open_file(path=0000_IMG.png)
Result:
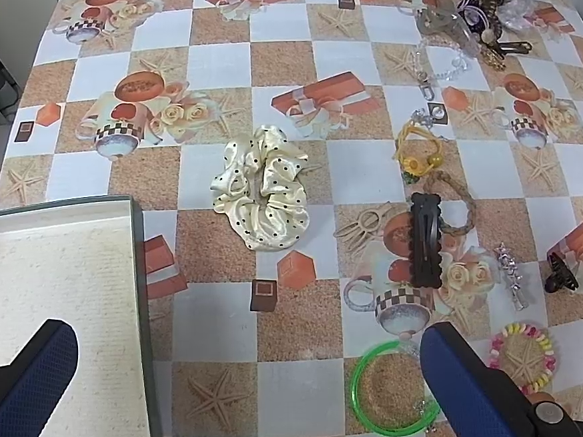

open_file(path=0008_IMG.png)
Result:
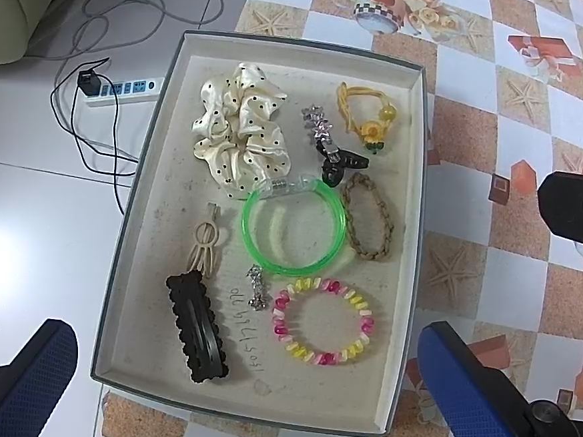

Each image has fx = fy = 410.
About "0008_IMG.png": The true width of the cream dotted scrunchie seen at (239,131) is 66 mm.
